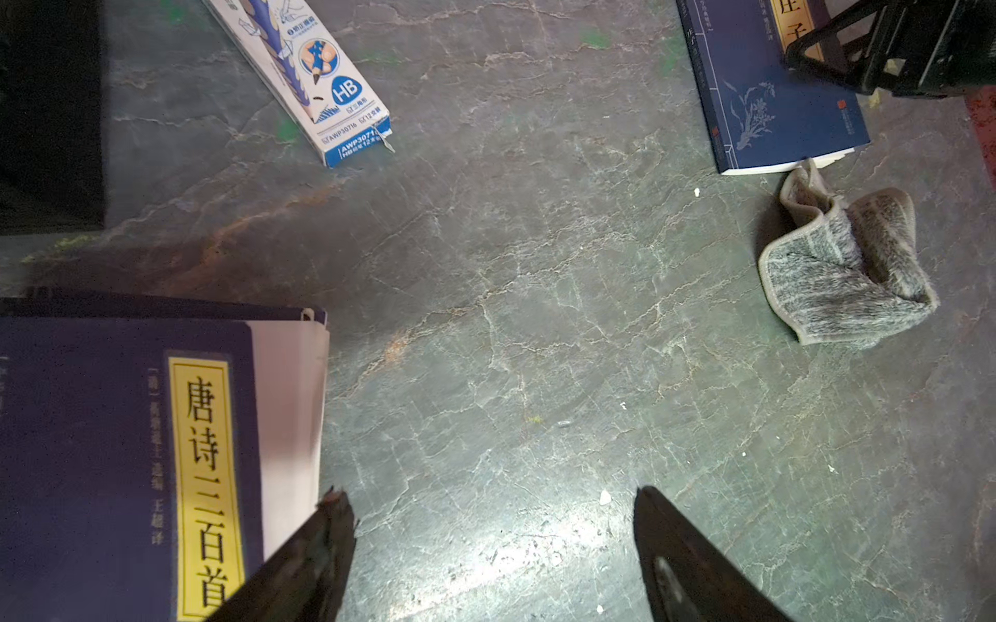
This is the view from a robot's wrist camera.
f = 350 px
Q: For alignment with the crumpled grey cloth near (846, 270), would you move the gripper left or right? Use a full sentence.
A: Measured against the claw, the crumpled grey cloth near (846, 270) lies right.
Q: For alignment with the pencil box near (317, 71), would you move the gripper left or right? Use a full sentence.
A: Measured against the claw, the pencil box near (317, 71) lies left.
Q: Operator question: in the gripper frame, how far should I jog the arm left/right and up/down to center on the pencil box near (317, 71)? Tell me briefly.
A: Move 10.6 cm to the left and 11.3 cm up.
